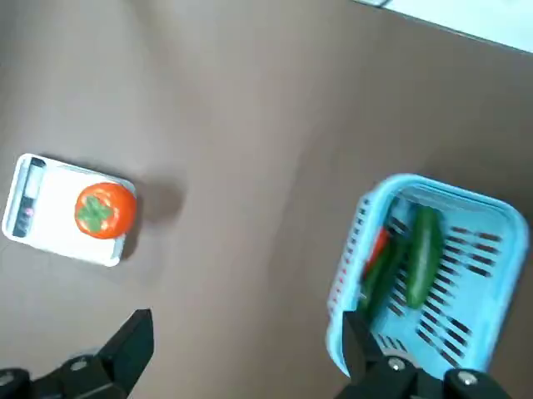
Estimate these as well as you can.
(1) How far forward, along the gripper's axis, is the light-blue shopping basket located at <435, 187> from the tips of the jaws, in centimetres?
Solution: 25.6 centimeters
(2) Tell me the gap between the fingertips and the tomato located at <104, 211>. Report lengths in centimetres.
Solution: 37.3 centimeters
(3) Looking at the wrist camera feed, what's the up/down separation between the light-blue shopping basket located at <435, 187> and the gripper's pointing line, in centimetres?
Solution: up 4.2 centimeters
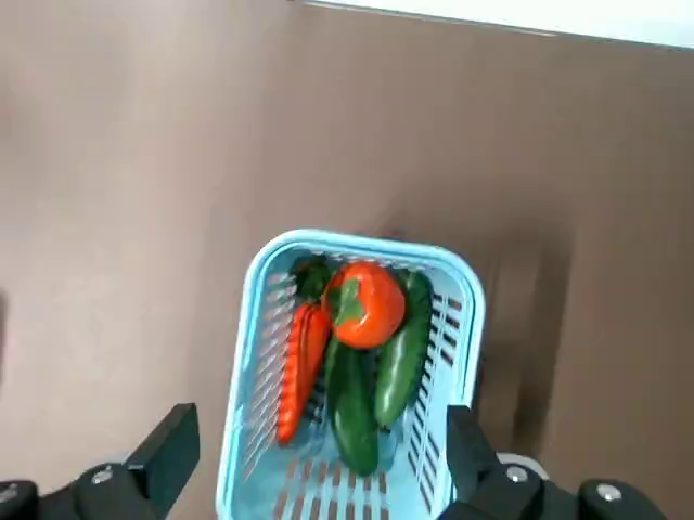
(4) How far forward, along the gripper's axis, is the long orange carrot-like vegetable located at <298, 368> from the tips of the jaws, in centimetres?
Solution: 30.0 centimeters
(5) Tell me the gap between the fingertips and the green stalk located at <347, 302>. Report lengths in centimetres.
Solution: 27.0 centimeters
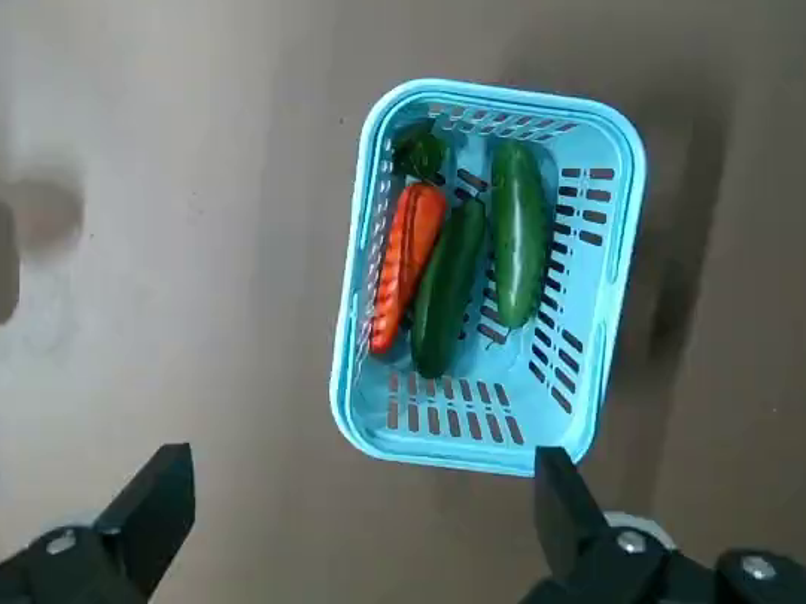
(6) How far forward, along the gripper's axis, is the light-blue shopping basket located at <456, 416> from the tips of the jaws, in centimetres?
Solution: 31.8 centimeters
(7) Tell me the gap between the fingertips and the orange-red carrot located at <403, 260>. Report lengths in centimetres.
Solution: 36.7 centimeters
